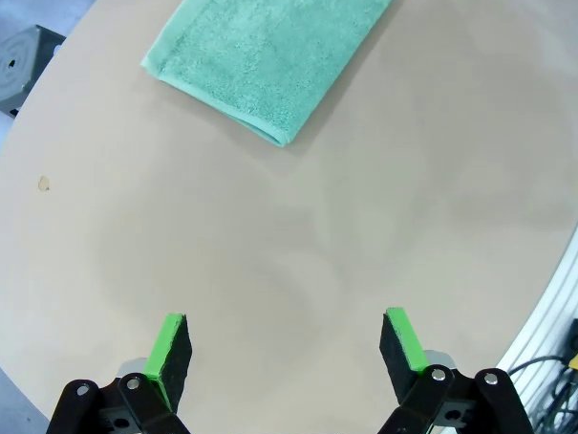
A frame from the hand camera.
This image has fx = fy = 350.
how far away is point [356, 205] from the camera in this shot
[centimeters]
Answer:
29.6 cm
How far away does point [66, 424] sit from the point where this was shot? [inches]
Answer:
2.6 in
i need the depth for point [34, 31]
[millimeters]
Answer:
793 mm
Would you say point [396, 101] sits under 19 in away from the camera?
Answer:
Yes
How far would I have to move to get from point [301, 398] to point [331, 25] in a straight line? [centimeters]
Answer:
35.6 cm
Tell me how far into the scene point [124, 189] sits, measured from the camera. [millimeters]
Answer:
306 mm
